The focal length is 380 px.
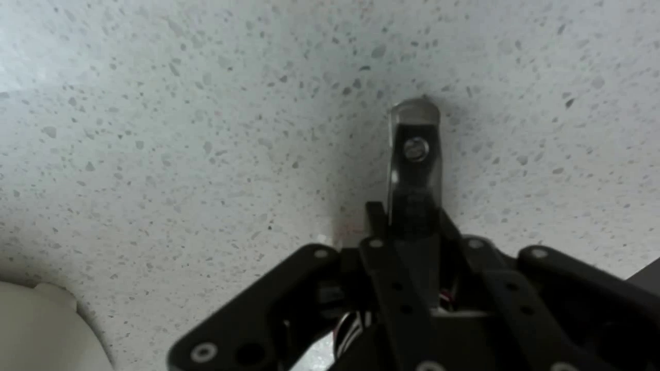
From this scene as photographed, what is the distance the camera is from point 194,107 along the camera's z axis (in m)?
0.157

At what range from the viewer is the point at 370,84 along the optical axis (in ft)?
0.500

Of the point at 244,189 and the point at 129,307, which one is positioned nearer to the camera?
the point at 244,189

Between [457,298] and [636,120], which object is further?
[636,120]

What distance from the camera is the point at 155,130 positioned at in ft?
0.532

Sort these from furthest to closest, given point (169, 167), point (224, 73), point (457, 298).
point (169, 167) → point (224, 73) → point (457, 298)

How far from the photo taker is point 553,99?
156mm

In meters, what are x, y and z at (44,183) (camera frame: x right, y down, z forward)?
(-0.134, -0.002, 0.176)

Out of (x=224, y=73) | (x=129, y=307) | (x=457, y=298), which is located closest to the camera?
(x=457, y=298)

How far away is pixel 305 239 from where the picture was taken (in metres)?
0.194

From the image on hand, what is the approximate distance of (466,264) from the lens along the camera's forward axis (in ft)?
0.382

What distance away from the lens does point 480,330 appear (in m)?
0.090

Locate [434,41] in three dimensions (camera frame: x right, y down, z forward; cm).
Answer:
(3.9, -5.5, 14.4)

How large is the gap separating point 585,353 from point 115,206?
19.0 centimetres

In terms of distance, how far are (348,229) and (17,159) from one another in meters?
0.154

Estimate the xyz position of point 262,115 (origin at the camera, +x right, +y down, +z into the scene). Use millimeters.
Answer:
(-29, -30, 159)

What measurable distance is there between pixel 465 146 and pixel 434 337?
0.358 ft

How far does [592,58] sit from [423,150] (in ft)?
0.253

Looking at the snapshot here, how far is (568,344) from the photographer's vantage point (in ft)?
0.245

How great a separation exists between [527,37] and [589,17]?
0.022m

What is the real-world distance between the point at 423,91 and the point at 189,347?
4.86 inches

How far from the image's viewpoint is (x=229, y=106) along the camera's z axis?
157 millimetres

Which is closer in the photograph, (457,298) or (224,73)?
(457,298)
